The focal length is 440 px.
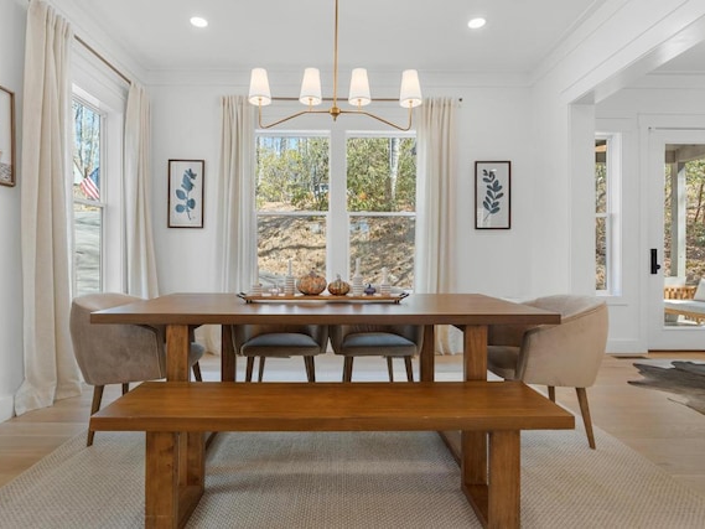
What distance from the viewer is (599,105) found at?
15.2 feet

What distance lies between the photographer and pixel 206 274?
14.5ft

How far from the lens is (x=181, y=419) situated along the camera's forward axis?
54.3 inches

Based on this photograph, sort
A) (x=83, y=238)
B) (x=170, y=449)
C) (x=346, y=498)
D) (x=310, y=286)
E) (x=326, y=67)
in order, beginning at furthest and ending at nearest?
1. (x=326, y=67)
2. (x=83, y=238)
3. (x=310, y=286)
4. (x=346, y=498)
5. (x=170, y=449)

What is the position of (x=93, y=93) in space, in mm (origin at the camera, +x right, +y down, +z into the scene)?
(-2109, -1391, 3506)

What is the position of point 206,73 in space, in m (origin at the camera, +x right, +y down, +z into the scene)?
(-1.48, -1.92, 4.38)

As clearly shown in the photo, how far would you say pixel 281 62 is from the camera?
4276 mm

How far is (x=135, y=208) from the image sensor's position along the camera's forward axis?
3983 millimetres

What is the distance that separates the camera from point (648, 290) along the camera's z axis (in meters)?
4.68

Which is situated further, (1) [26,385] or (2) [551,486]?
(1) [26,385]

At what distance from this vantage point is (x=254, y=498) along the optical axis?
1798 millimetres

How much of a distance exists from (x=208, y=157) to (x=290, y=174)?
840mm

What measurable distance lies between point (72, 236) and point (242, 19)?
6.96 feet

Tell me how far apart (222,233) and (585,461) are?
3478mm

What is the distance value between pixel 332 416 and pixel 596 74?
3.42m

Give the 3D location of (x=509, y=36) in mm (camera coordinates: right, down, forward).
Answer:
(1351, -1963, 3828)

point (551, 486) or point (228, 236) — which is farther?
point (228, 236)

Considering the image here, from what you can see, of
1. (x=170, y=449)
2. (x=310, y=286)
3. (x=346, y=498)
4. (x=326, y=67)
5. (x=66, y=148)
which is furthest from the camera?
(x=326, y=67)

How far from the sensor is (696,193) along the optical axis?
474 cm

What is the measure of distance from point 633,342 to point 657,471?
2.92 metres

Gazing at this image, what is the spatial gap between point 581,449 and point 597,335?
2.02 feet

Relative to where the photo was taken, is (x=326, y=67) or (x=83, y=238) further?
(x=326, y=67)

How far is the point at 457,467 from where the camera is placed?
2.11 m
